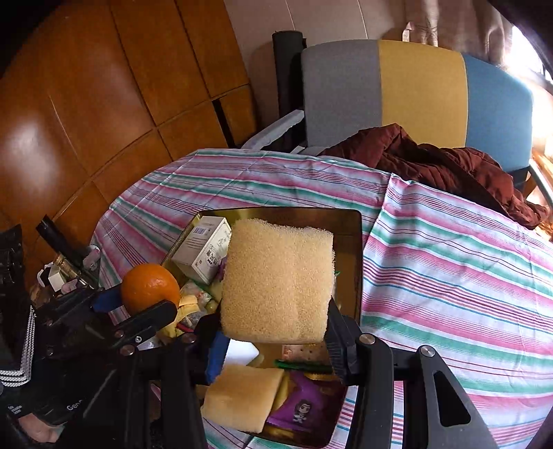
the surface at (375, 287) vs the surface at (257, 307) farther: The surface at (375, 287).
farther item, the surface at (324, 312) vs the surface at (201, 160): The surface at (201, 160).
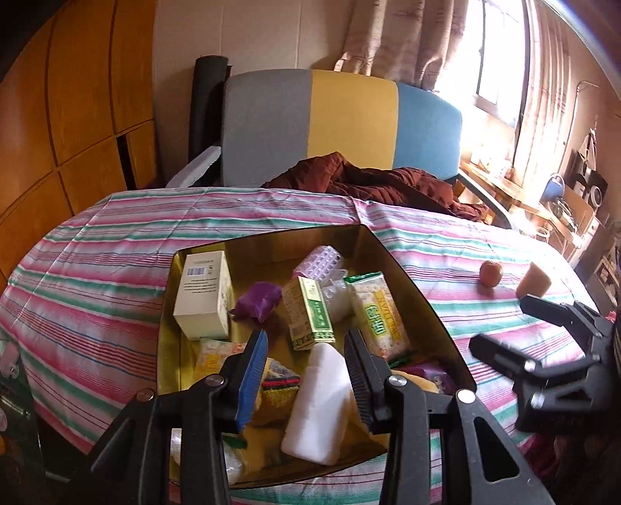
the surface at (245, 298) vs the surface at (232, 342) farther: The surface at (245, 298).
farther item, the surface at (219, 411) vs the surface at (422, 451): The surface at (219, 411).
